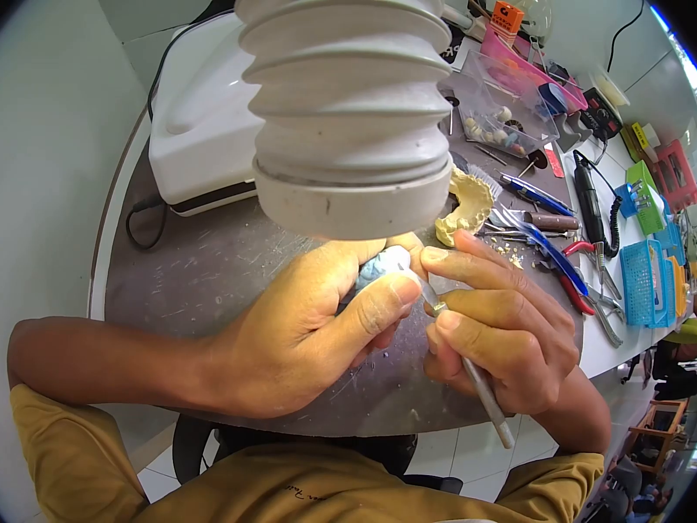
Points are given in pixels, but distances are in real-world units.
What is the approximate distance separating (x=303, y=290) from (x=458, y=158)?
0.662 ft

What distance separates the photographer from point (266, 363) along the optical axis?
0.102 meters

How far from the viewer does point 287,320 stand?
0.343 feet

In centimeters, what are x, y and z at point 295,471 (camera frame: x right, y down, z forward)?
(-6.4, 26.3, 25.6)

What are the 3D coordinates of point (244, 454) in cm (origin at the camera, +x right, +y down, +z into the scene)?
(-15.3, 29.0, 30.3)

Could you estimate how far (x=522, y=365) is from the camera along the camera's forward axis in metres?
0.078

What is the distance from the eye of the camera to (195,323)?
0.163 m

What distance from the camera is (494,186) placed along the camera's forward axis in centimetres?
20.9

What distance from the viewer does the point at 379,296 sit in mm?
114

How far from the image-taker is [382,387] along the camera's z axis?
0.575ft

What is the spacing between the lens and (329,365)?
103 mm

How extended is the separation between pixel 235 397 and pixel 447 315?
10.3cm

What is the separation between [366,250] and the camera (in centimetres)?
12.3

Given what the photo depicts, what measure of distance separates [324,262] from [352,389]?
0.105 meters

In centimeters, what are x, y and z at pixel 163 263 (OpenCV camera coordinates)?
(-14.0, 0.0, 16.8)

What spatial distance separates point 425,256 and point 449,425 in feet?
0.483
